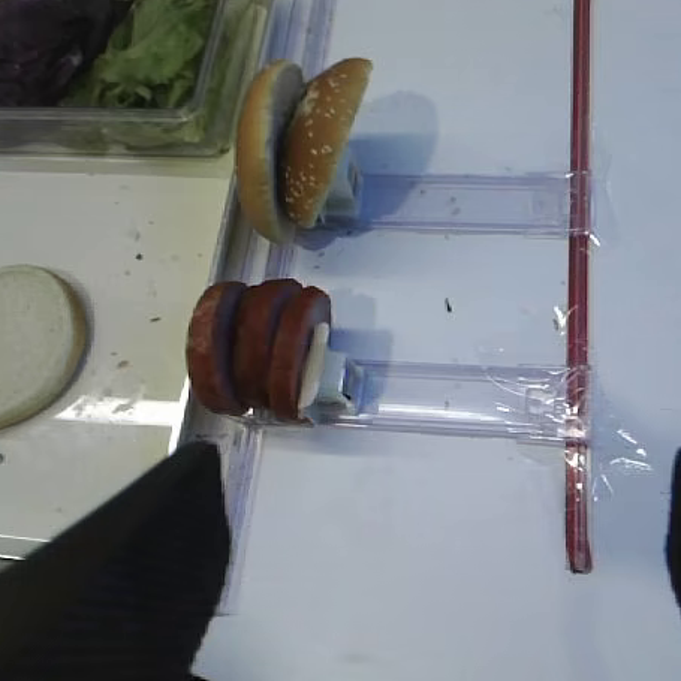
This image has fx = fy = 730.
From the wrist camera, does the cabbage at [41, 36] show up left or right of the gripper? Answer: The cabbage at [41, 36]? left.
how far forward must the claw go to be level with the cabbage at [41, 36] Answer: 35.5 centimeters in the pointing direction.
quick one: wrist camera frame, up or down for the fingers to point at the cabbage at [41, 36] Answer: Move up in the image.
